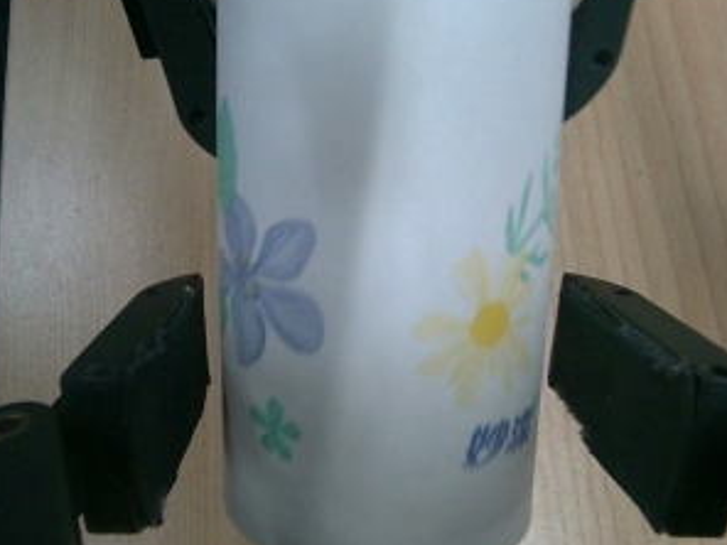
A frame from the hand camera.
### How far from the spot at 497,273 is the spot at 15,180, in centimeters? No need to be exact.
16 centimeters

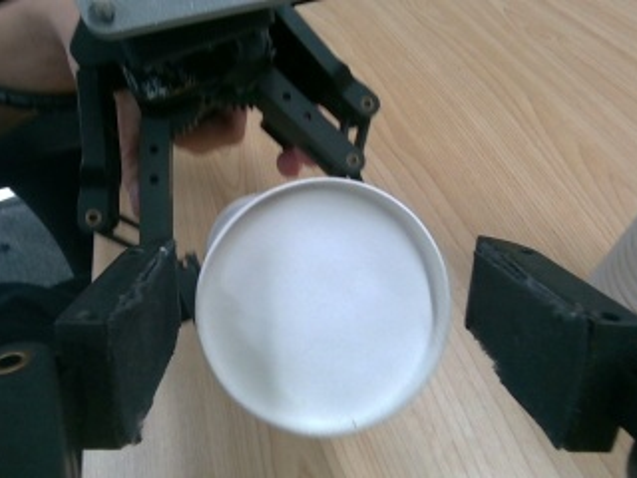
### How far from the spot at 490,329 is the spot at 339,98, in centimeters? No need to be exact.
11 centimeters

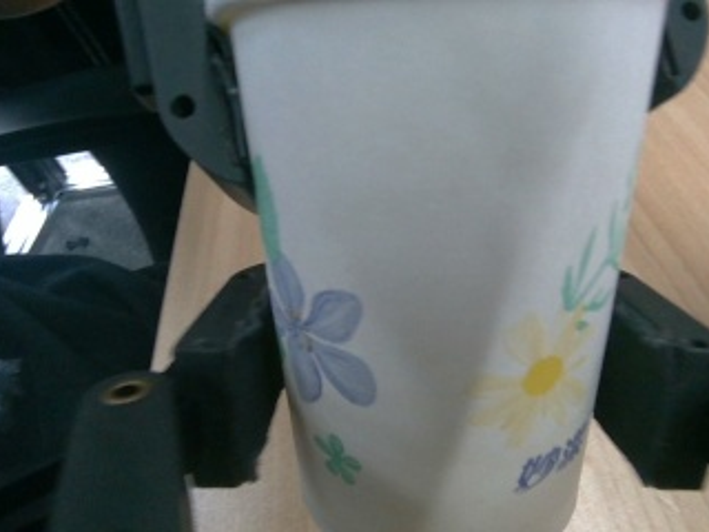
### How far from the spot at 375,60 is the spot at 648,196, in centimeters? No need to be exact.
23 centimeters

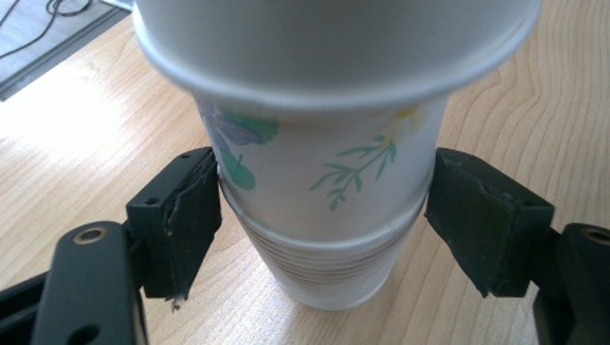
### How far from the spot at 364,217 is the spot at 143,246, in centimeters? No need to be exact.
5 centimeters

